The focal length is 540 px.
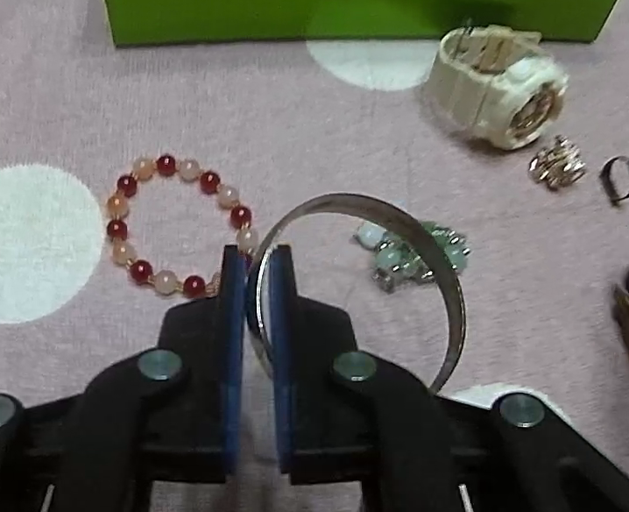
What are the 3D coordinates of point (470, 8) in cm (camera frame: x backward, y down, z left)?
(-23.8, -11.7, -8.0)

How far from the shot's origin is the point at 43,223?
0.619ft

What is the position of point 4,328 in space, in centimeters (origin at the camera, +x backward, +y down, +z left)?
(-16.9, 3.1, 10.8)

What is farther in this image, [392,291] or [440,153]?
[440,153]

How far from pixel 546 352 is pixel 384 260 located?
74 mm

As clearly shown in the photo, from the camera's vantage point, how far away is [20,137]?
203 millimetres

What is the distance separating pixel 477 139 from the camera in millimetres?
232

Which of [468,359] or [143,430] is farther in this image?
[468,359]

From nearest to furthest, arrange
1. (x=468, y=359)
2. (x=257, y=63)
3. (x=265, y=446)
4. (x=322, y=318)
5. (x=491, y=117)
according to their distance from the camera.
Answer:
(x=322, y=318) → (x=265, y=446) → (x=468, y=359) → (x=491, y=117) → (x=257, y=63)

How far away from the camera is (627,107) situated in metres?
0.255

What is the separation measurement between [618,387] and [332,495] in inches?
4.63

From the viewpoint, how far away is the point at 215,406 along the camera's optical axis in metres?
0.075

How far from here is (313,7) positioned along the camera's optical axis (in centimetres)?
22.5

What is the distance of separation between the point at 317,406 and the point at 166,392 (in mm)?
22

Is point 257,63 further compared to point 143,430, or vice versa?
point 257,63

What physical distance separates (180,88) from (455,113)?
0.121 m

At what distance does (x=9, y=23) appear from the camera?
0.229 metres

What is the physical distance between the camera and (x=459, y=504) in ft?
0.188

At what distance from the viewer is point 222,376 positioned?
0.263 feet

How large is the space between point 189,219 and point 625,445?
7.62 inches

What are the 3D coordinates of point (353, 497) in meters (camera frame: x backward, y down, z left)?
(-0.164, 0.080, -0.014)

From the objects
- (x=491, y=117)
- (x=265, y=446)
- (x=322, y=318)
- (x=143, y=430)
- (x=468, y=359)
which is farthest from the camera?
(x=491, y=117)

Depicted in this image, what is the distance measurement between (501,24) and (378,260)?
0.153 m
